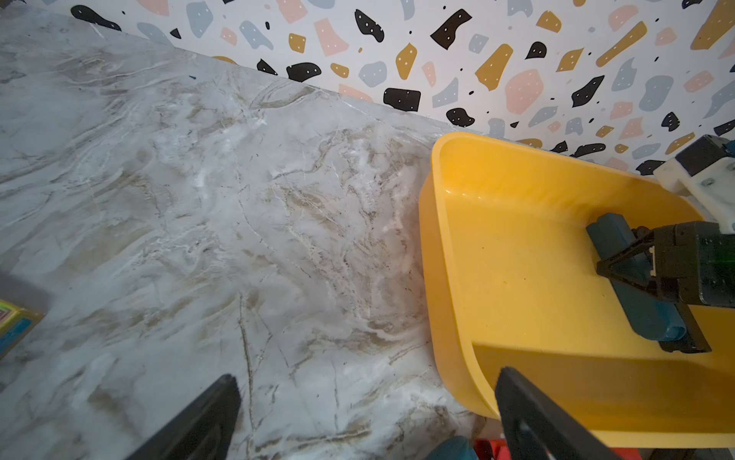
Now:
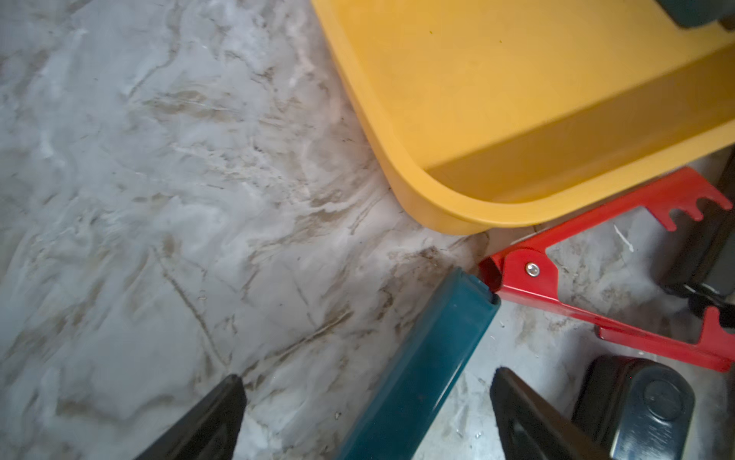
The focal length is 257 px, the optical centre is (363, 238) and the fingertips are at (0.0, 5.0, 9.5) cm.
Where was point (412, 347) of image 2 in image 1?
out of view
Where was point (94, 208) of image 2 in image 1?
[211, 241]
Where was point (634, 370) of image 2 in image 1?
out of view
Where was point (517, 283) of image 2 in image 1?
out of view
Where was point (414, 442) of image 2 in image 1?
out of view
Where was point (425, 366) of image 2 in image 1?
out of view
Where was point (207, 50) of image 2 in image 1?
[338, 178]
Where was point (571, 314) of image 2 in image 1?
out of view
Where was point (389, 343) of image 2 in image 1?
out of view
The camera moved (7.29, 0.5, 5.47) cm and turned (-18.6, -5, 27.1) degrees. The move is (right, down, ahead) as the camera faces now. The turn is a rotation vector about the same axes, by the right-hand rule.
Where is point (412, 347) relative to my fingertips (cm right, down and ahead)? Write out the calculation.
In image 1: out of view, so can't triangulate
Depth by eye ≈ 12.7 cm
Right of the camera ≈ 2.4 cm
Down from the camera ≈ 5.0 cm
From the fingertips = (right, down, depth) − fingertips = (2.4, 5.0, 12.7) − (0.0, 5.0, 9.5) = (2.4, 0.0, 3.2) cm
Is that point where the fingertips would close? no
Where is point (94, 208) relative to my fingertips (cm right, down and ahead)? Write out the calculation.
In image 1: (211, 241)
Lens distortion: small
Corrected for the turn = (211, 241) rotated by (18.6, 5, -27.1) degrees = (237, 223)
Disparity in x = 237 − 94 = 143 px
Pixels from centre = 237 − 363 = -126 px
Depth = (focal length × move right − pixels from centre × move ahead) / disparity = (257 × 7.29 − (-126) × 5.47) / 143 = (1873.53 − (-689.22)) / 143 = 2562.75 / 143 = 17.9 cm
Right of the camera = (x − centre x) × depth / focal length = (94 − 363) × 17.9 / 257 = -18.7 cm
Down from the camera = (y − centre y) × depth / focal length = (208 − 238) × 17.9 / 257 = -2.1 cm
From the fingertips = (right, down, depth) − fingertips = (-18.7, -2.1, 17.9) − (0.0, 5.0, 9.5) = (-18.7, -7.1, 8.4) cm
Is that point where the fingertips would close? no
